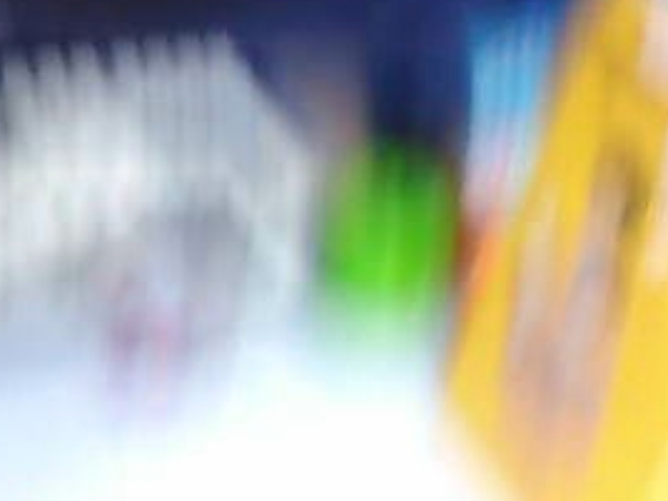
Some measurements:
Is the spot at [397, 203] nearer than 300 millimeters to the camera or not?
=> no
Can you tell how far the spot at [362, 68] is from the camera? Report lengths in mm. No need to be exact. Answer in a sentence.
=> The spot at [362, 68] has a depth from the camera of 832 millimeters.
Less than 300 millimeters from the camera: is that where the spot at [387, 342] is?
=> no
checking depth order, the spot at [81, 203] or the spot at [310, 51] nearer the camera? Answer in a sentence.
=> In the comparison between the spot at [81, 203] and the spot at [310, 51], the closer to the camera is the spot at [81, 203].
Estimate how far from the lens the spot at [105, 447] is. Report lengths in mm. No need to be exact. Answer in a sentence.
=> The scene depth at the spot at [105, 447] is 539 millimeters.
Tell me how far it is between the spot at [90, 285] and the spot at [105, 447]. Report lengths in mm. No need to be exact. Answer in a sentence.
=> The actual distance between the spot at [90, 285] and the spot at [105, 447] is close to 88 millimeters.
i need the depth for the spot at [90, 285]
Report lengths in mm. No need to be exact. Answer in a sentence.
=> The distance from the camera to the spot at [90, 285] is 582 millimeters.
